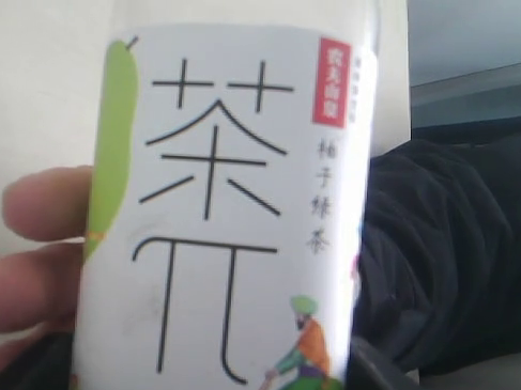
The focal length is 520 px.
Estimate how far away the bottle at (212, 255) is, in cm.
10.4
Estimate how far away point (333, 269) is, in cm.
9.9
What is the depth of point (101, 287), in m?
0.10
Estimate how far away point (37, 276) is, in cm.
11.6
